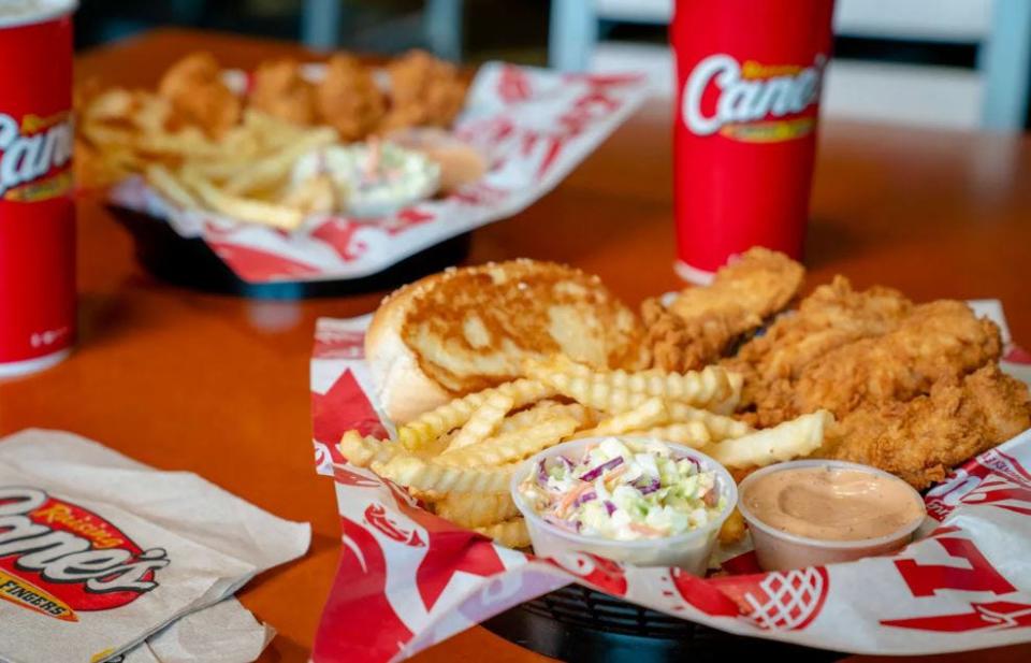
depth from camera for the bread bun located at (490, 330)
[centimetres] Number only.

77.9

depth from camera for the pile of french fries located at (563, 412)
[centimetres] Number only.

72.3

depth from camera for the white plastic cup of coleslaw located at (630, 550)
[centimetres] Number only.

63.8

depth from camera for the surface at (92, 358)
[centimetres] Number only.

87.7

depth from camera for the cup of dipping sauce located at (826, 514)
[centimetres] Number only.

68.5

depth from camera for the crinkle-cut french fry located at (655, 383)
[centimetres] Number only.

73.2

